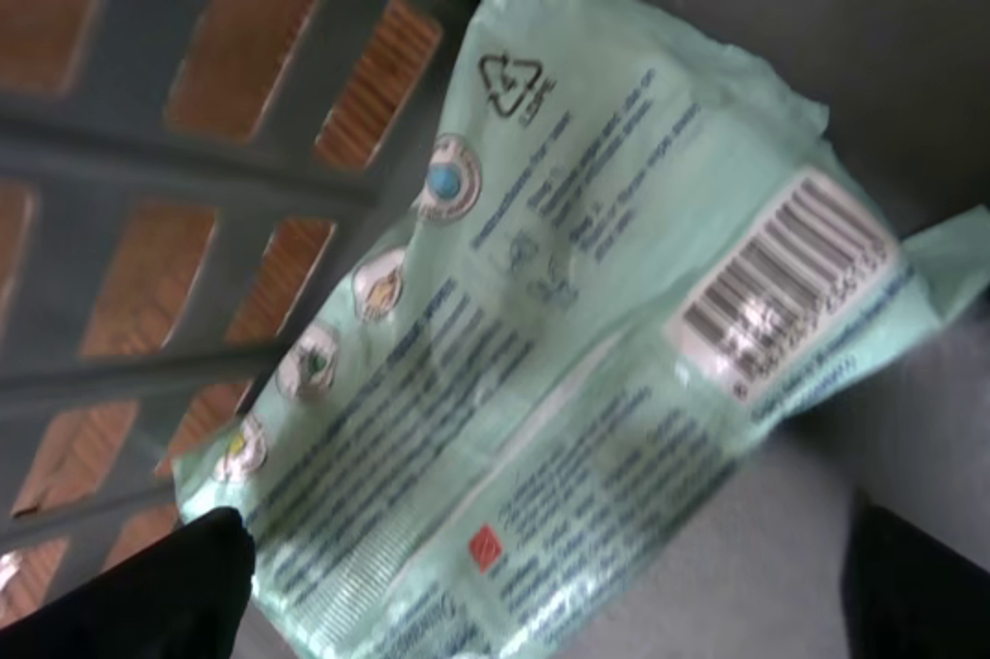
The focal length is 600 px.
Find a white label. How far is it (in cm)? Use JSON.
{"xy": [815, 251], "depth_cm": 7.6}
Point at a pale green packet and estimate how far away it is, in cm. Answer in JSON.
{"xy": [610, 174], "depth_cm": 8.5}
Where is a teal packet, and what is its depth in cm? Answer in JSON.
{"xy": [639, 279], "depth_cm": 8.3}
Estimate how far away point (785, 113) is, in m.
0.086
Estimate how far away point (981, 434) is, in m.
0.088
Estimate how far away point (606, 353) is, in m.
0.085
